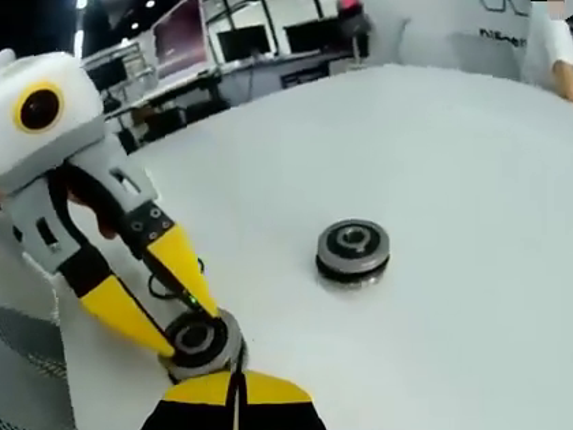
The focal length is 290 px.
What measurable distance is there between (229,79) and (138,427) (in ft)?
8.090

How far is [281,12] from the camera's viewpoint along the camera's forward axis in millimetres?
3022

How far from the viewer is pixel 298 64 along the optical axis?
2.031 m

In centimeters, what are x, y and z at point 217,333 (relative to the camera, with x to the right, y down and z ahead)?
(-3.0, 5.3, 11.9)

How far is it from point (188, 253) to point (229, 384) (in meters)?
0.064

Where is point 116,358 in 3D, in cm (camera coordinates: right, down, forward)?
(-9.8, 8.6, 13.4)

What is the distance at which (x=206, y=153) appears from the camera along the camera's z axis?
41.0 cm

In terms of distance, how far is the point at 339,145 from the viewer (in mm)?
332

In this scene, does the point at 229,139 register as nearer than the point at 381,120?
No

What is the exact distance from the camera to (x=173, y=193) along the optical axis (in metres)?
0.315

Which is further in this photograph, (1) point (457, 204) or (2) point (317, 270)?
(1) point (457, 204)

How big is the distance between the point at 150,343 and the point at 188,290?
3.0cm

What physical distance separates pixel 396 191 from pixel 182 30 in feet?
2.458

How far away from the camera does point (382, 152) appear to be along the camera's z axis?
0.295m

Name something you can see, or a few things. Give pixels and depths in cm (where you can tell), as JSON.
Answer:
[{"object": "white table", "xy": [504, 294]}, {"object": "metal wheel", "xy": [206, 346], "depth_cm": 11.4}]

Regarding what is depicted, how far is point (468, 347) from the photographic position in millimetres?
107

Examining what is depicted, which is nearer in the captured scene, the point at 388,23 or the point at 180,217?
the point at 180,217

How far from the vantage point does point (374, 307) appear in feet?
0.460
